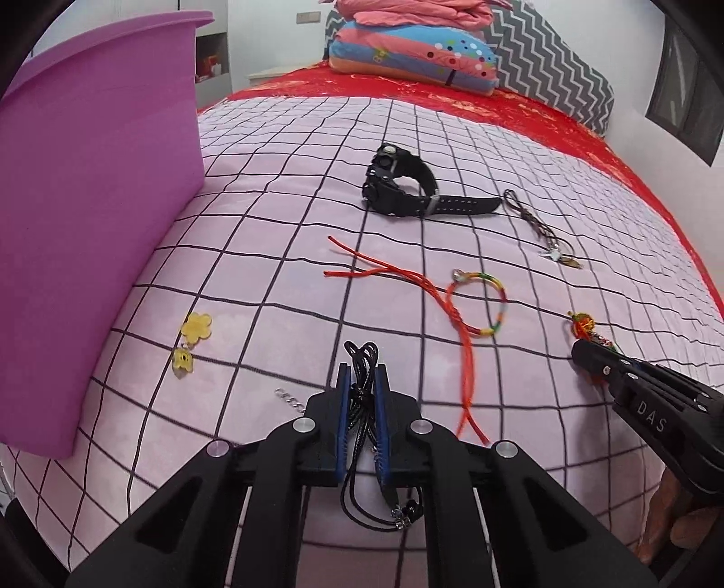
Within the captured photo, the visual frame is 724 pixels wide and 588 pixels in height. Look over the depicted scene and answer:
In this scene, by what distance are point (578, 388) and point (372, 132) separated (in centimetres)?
37.9

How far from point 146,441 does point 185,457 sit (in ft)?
0.091

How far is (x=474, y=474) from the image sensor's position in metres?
0.063

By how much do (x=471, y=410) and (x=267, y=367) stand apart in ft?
0.357

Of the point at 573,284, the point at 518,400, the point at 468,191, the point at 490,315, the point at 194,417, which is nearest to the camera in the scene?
the point at 194,417

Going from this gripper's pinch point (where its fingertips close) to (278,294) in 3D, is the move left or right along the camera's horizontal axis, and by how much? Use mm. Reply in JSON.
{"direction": "left", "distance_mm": 50}

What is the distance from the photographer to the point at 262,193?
223 millimetres

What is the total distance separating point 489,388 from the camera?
0.455ft

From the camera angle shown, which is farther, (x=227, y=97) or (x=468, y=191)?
(x=227, y=97)

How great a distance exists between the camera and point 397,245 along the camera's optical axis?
19.8 centimetres

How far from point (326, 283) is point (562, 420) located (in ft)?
0.567

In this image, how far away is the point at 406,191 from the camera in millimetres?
248

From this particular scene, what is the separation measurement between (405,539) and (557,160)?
655 millimetres

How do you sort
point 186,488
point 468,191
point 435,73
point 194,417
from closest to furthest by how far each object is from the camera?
1. point 186,488
2. point 194,417
3. point 468,191
4. point 435,73

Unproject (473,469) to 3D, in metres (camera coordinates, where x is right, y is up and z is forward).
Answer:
(0.031, -0.047, 0.064)

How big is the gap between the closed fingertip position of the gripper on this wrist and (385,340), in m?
0.028

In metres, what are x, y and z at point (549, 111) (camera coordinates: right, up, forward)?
(1.044, 1.069, 1.003)

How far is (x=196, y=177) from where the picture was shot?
0.719 ft

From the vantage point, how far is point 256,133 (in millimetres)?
317

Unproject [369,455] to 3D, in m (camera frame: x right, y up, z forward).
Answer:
(0.003, -0.071, 0.115)

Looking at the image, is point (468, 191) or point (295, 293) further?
point (468, 191)

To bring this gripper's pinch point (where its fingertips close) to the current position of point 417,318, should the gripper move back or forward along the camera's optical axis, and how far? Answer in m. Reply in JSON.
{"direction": "forward", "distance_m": 0.032}

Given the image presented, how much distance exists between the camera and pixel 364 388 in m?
0.121

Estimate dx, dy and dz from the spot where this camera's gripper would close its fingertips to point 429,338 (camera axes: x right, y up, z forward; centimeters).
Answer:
(3.8, 1.4, 2.4)

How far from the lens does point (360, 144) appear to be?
0.987ft

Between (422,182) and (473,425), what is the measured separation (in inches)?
8.17
